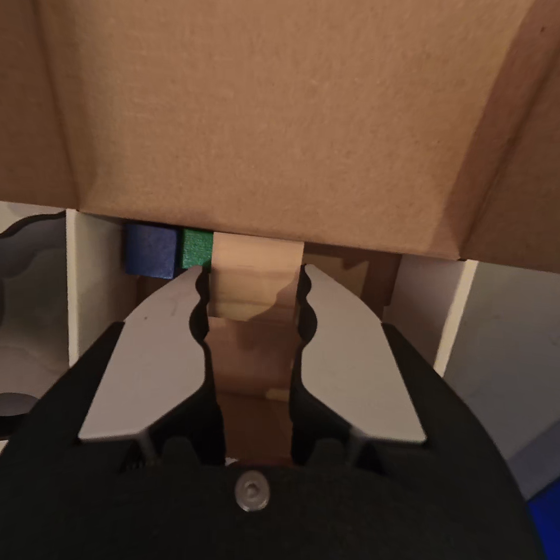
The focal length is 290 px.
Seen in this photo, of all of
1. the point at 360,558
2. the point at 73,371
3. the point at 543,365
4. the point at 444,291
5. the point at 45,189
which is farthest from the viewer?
the point at 543,365

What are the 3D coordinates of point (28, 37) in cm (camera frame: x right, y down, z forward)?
(-6.8, -6.5, 7.5)

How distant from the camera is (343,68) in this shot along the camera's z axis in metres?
0.087

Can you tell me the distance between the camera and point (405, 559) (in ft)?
0.138

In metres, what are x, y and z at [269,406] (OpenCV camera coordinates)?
(-0.008, 0.079, 0.178)

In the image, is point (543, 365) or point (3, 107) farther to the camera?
point (543, 365)

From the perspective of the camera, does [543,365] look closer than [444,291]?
No

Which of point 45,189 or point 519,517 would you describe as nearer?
point 519,517

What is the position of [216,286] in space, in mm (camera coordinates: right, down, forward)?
(-29, 3, 126)

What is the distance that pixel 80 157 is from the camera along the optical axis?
3.89 inches

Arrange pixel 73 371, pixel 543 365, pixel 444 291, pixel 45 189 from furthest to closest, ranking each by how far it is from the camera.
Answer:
pixel 543 365, pixel 444 291, pixel 45 189, pixel 73 371

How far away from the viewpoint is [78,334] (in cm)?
11.6

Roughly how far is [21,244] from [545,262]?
0.239 m

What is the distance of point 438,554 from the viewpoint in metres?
0.043

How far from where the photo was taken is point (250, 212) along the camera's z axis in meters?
0.106

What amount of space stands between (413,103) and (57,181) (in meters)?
0.116

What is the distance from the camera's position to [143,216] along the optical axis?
109 mm

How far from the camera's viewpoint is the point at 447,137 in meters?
0.093

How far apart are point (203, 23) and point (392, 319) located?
148mm

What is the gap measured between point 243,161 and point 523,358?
0.619 feet

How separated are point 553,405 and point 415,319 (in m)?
0.117

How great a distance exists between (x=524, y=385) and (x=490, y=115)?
16.1 centimetres

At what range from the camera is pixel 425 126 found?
0.092m
